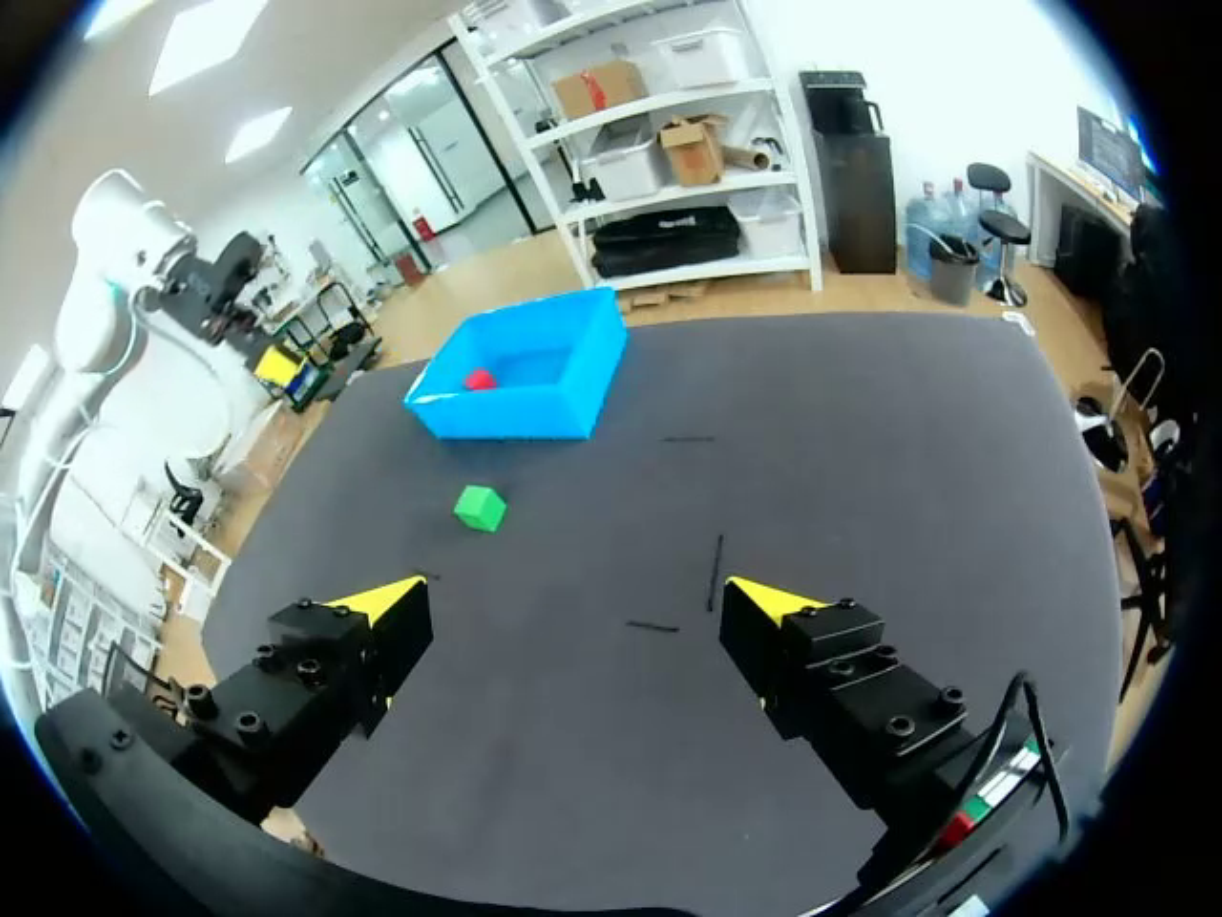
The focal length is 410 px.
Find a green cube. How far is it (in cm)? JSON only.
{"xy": [480, 509], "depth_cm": 34.5}
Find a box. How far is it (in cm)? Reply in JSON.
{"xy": [545, 407], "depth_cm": 36.7}
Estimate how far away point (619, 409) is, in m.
0.402
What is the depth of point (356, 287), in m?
3.890
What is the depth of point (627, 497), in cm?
33.1
